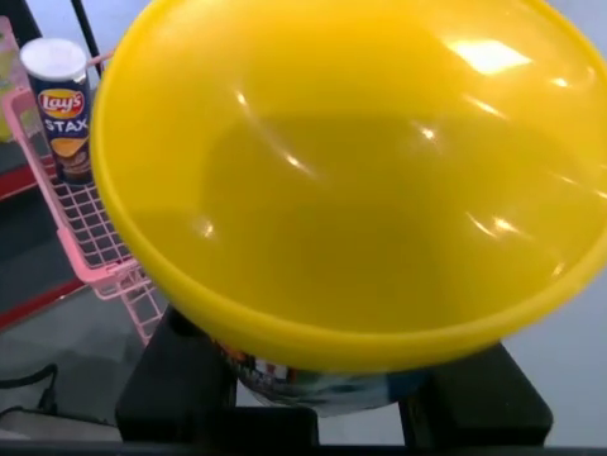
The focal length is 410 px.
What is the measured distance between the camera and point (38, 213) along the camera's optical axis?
3.515 ft

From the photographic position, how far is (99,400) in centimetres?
103.0

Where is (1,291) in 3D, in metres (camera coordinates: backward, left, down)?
(-0.991, 0.757, 0.161)

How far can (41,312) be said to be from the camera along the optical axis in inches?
41.42

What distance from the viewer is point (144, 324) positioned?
41.26 inches

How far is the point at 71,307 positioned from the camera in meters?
1.087

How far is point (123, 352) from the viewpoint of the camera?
1.078 meters

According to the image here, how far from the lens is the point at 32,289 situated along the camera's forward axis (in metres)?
1.007

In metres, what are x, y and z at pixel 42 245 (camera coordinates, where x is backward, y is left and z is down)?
(-1.045, 0.686, 0.046)

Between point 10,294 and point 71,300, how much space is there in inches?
5.70

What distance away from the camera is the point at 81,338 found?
106.7 cm

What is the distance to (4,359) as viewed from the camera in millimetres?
1015

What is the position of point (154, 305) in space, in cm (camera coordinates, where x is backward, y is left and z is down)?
(-109.4, 40.1, 21.2)
